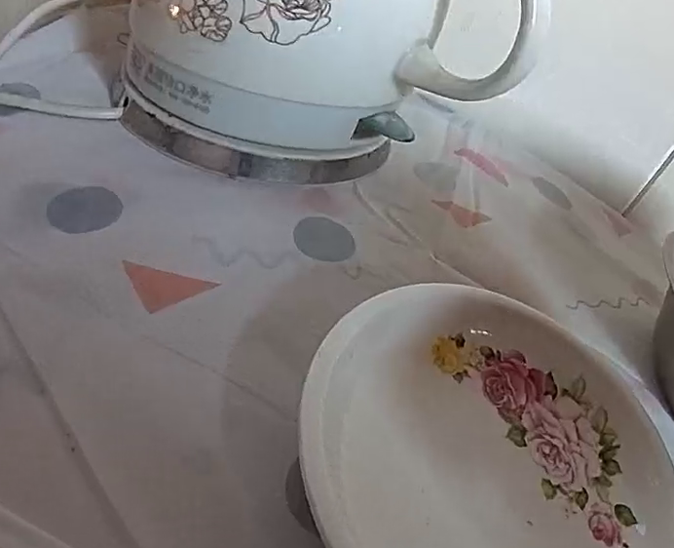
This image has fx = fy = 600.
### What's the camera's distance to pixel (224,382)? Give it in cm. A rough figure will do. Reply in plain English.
Looks like 19 centimeters.

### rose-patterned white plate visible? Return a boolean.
true

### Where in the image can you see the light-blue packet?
I can't find the light-blue packet in this picture.

